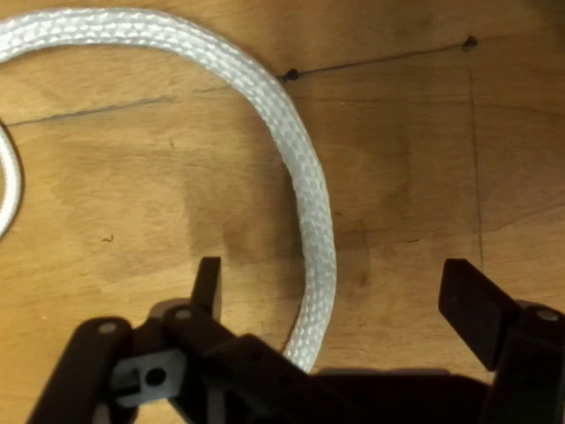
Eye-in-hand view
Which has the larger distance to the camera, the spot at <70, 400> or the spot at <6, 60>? It's the spot at <6, 60>.
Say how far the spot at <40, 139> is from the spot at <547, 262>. Estimated: 22.3 centimeters.
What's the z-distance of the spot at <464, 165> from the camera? 18.2 centimeters or so.
